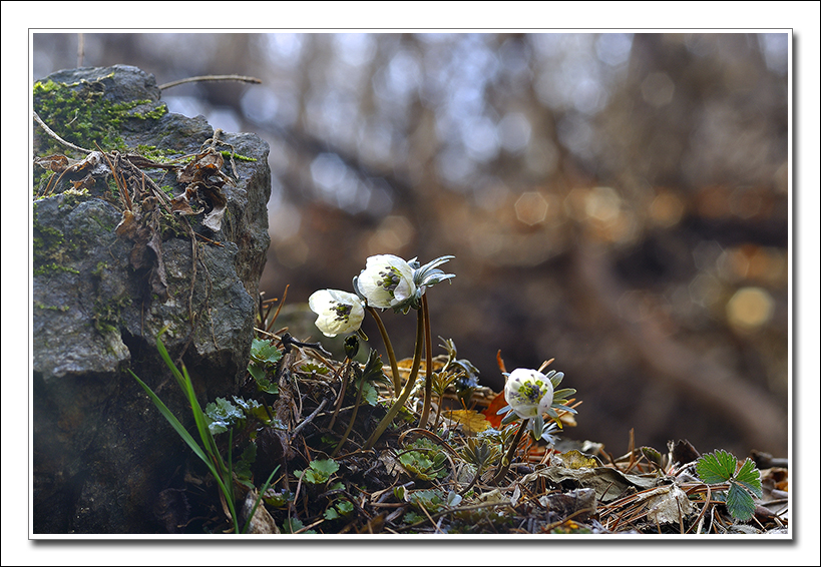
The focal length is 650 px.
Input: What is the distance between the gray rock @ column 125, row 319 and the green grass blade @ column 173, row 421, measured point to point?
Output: 1.3 inches.
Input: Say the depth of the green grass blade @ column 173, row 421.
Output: 7.5 inches.
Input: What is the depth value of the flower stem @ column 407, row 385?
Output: 8.3 inches.
